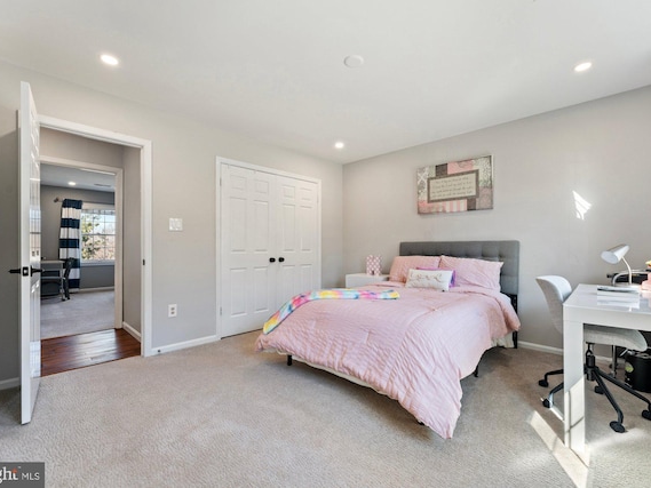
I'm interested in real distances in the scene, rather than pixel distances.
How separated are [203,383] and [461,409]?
1.92 meters

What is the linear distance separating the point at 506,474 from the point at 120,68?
361 centimetres

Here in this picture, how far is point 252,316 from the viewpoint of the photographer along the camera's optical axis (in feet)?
13.0

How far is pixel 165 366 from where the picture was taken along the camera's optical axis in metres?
2.83

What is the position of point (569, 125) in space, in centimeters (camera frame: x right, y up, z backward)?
(241, 118, -300)

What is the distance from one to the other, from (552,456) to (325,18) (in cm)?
274

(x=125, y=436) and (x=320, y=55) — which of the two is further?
(x=320, y=55)

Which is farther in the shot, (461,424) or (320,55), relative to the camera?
(320,55)

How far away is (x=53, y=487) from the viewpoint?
55.5 inches

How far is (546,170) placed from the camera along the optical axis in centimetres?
314

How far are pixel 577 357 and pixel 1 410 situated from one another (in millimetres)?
3544

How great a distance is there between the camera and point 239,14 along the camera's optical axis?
1870mm

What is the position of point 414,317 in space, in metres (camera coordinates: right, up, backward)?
(0.61, -0.49, -2.07)

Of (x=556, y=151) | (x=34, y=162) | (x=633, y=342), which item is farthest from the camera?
(x=556, y=151)

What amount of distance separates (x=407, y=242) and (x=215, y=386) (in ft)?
9.68

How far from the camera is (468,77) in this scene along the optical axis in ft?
8.19

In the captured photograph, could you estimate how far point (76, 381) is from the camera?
99.6 inches

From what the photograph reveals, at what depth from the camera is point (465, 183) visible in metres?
3.72

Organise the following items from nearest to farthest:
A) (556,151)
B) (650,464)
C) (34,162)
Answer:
1. (650,464)
2. (34,162)
3. (556,151)

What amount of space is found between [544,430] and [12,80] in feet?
14.5

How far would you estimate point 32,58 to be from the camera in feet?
7.70

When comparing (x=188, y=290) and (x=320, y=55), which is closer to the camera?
(x=320, y=55)

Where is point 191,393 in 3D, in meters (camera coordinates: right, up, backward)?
(-0.98, -1.10, -2.30)
